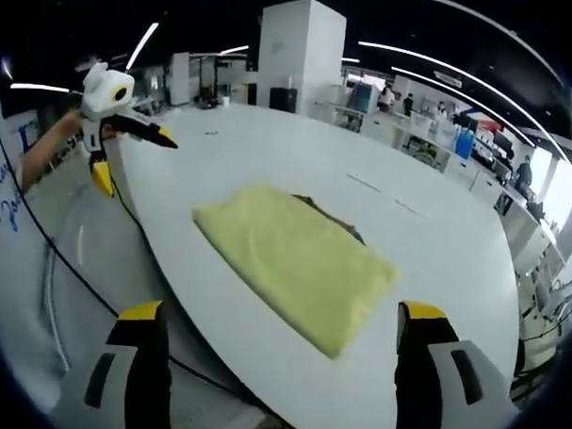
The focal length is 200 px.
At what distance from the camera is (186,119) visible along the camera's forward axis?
1.138 meters

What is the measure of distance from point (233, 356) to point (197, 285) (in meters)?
0.123

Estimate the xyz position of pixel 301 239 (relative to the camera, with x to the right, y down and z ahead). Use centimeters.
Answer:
(2.7, 4.6, 36.0)

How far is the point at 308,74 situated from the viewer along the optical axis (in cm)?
240.5

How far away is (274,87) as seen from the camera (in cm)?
276.3

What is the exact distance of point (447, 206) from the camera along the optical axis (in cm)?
54.2

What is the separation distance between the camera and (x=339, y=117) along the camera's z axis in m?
3.457

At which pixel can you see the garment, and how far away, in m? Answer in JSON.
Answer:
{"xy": [295, 264], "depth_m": 0.316}

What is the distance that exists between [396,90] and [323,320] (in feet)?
22.916

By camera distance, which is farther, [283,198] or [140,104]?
[140,104]

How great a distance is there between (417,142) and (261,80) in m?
3.681

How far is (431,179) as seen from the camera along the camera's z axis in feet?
2.307

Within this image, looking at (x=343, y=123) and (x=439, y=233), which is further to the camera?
(x=343, y=123)

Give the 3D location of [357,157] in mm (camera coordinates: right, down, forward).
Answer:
(287, -227, 744)

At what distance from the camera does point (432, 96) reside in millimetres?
4012

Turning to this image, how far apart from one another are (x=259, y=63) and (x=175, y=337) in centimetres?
374.4

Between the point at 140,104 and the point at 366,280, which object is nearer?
the point at 366,280

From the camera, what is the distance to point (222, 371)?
0.586ft
